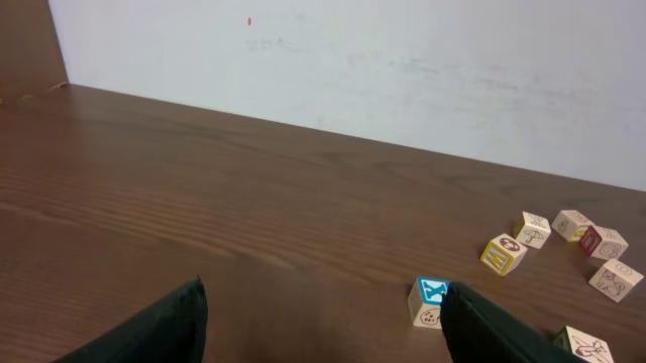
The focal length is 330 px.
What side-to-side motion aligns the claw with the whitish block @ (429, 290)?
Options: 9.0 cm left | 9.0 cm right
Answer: 9.0 cm right
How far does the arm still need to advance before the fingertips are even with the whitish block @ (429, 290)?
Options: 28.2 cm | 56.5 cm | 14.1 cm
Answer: 14.1 cm
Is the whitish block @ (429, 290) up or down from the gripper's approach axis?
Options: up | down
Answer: down
